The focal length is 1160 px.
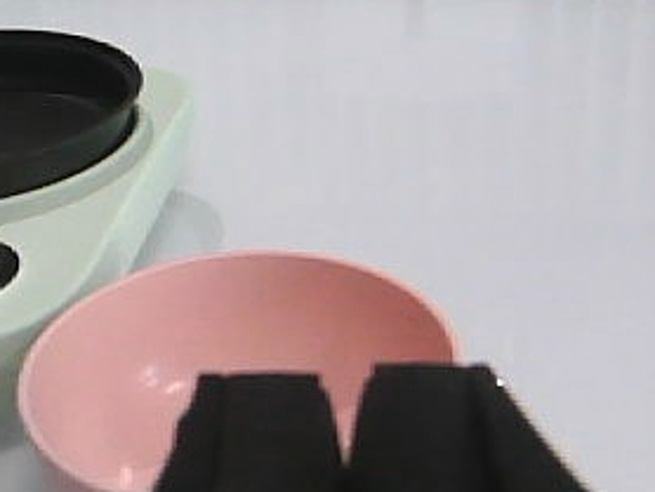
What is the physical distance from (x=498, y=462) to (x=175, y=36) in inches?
29.10

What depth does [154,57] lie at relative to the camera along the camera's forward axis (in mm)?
769

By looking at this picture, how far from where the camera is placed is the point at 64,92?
1.843 feet

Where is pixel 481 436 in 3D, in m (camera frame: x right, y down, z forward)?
(0.014, 0.017, 0.104)

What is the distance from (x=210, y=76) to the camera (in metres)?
0.736

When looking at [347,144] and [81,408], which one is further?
[347,144]

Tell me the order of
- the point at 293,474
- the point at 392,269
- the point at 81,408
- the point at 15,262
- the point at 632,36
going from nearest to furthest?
the point at 293,474 < the point at 81,408 < the point at 15,262 < the point at 392,269 < the point at 632,36

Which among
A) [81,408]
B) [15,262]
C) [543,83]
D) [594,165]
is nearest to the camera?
[81,408]

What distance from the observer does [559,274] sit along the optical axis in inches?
20.17

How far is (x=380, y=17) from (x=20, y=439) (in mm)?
500

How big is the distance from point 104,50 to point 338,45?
0.856 ft

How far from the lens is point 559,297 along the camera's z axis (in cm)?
49.5

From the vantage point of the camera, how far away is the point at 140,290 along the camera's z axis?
1.302 ft

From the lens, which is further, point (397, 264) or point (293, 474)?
point (397, 264)

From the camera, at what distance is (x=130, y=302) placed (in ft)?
1.294

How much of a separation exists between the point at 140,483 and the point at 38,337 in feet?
0.184

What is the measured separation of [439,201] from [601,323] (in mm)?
127

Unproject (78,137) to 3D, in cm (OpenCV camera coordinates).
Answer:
(-10.0, -4.4, 46.3)

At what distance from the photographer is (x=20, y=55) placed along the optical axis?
0.570 metres

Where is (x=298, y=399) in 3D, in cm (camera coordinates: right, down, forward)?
(-0.3, 1.4, 10.8)

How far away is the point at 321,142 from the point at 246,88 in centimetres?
9.8

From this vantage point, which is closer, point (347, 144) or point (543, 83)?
point (347, 144)

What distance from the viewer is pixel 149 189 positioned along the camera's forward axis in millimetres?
483
